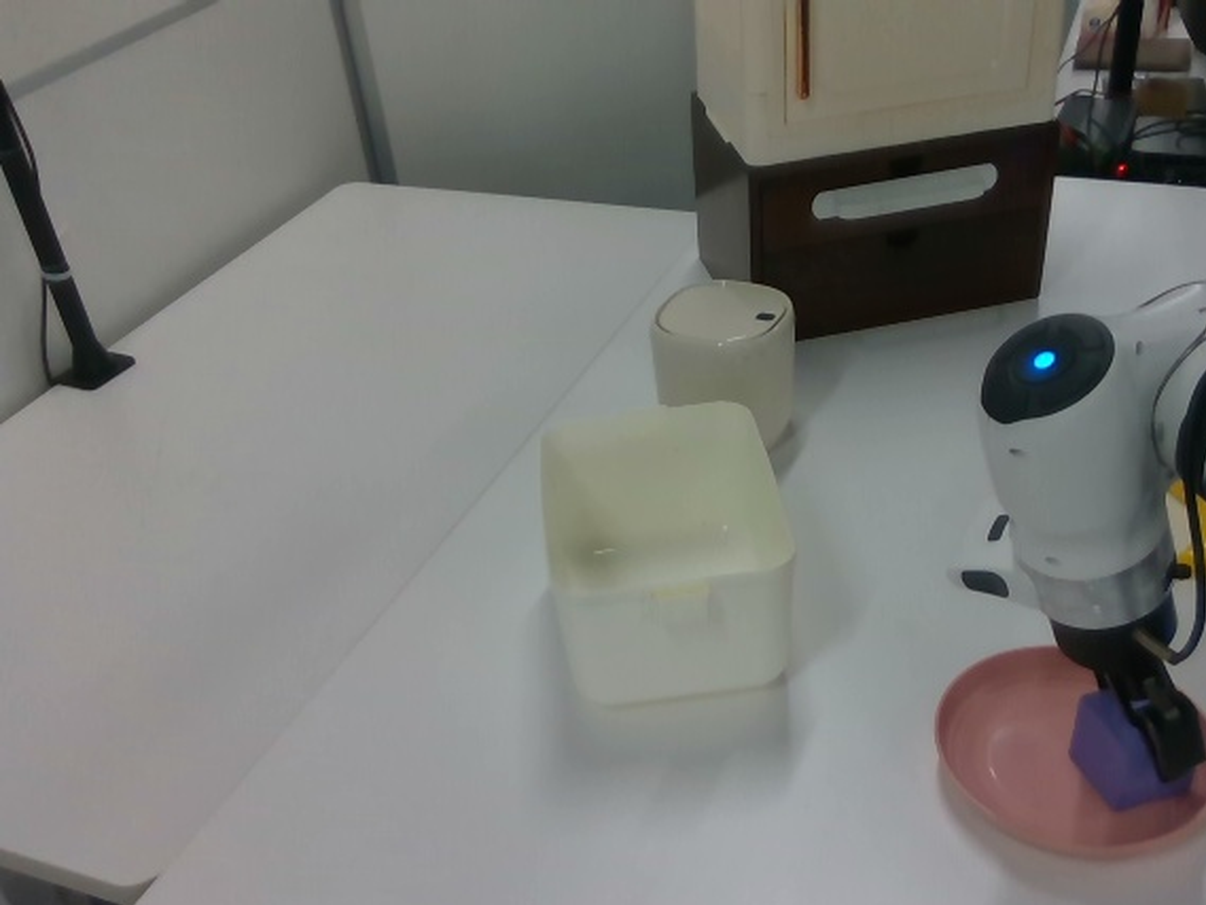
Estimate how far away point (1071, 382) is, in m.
0.65
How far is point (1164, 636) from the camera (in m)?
0.78
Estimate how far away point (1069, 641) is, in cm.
79.4
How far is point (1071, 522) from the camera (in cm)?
69.0
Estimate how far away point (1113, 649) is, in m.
0.78
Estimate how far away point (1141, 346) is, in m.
0.66
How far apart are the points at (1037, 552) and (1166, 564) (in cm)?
7.7
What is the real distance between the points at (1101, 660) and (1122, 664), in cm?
1.3
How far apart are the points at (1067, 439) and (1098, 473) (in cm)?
3.0
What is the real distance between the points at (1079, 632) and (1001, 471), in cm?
14.3
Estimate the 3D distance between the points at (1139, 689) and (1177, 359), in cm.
22.8
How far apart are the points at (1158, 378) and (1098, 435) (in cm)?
5.7
